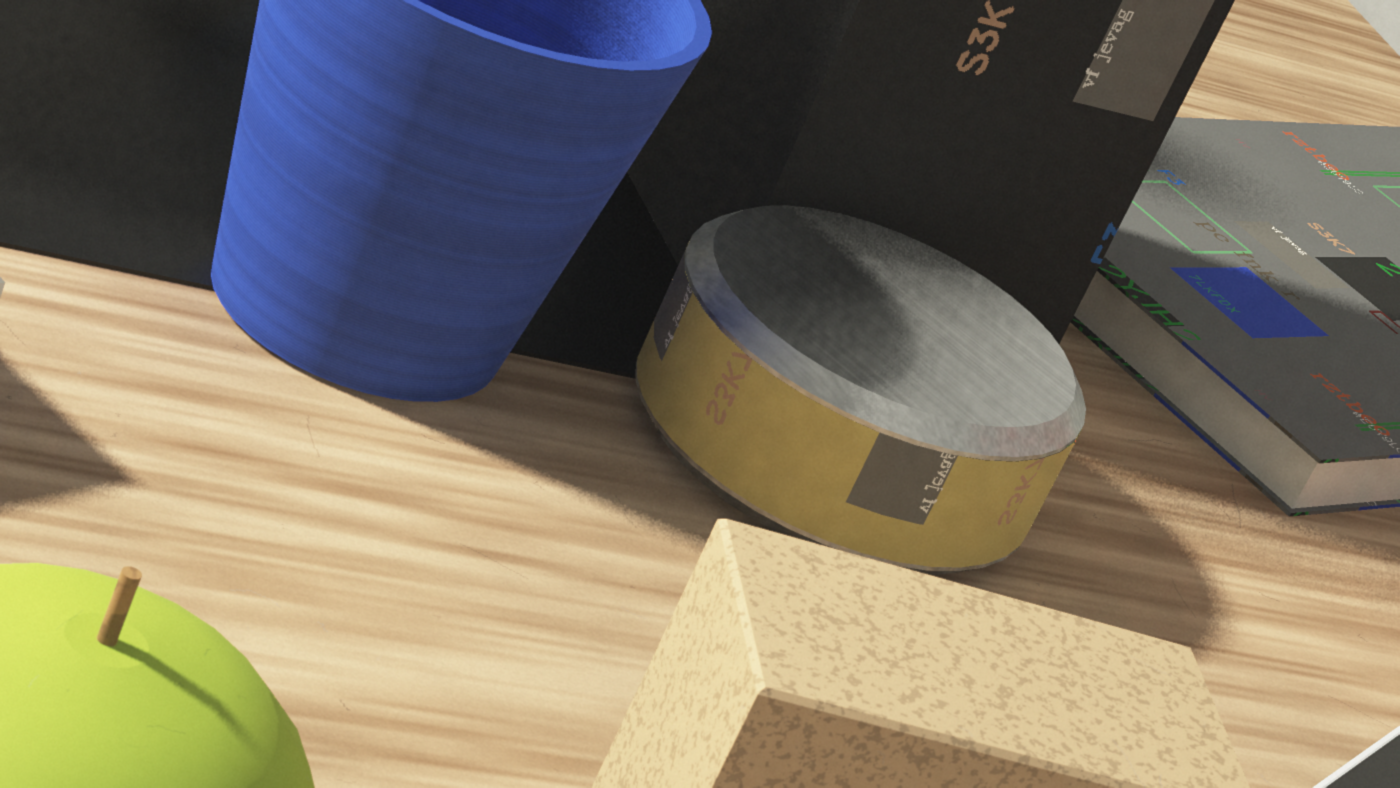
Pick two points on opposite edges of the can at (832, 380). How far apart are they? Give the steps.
True span ≈ 8.3 cm
Opposite edges: (661, 304), (1055, 479)
Span in pixels = sqrt((1055 - 661)^2 + (479 - 304)^2) = 431 px
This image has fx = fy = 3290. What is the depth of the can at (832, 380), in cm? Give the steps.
Distance from the camera = focal length * true span / span in pixels = 3290 * 8.3 / 431 = 63.4 cm
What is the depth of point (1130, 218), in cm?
79.4
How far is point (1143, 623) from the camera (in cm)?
65.2
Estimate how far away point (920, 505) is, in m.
0.615
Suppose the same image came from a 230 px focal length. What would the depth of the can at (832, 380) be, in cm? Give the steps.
Distance from the camera = focal length * true span / span in pixels = 230 * 8.3 / 431 = 4.4 cm
